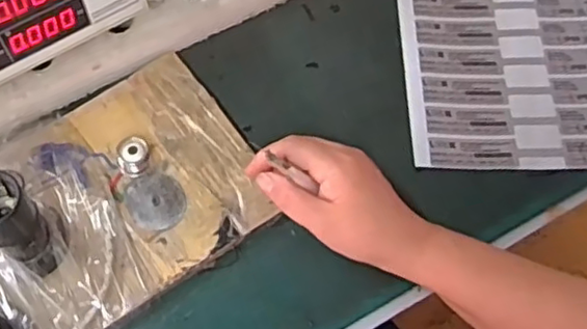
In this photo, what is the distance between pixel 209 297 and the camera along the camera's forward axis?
0.485m

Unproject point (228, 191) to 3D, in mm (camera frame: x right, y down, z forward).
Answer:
(-50, 21, 500)

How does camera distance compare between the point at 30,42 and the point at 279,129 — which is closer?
the point at 30,42

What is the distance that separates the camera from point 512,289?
0.450m

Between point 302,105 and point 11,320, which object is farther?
point 302,105

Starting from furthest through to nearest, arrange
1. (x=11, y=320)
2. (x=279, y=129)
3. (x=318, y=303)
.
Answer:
(x=279, y=129) > (x=318, y=303) > (x=11, y=320)

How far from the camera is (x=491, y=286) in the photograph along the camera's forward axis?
453mm

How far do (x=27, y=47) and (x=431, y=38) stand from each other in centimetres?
33.2

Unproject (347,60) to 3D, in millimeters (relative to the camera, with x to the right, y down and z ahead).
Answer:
(44, -87, 573)

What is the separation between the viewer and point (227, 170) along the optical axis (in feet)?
1.661

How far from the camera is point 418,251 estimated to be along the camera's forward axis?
0.459 metres

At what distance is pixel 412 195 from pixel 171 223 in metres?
0.187

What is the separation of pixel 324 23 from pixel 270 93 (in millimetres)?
83

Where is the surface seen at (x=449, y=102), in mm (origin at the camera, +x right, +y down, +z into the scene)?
(125, -50, 563)

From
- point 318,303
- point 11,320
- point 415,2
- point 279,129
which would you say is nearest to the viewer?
point 11,320

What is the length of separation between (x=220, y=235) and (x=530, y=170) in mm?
249

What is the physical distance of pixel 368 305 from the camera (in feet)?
1.623

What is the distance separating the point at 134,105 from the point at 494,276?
292mm

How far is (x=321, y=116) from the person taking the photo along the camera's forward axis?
0.547 meters

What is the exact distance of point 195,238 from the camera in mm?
484

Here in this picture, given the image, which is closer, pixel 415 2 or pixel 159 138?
pixel 159 138

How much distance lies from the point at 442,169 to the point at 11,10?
0.339 meters

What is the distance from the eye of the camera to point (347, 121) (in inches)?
21.58
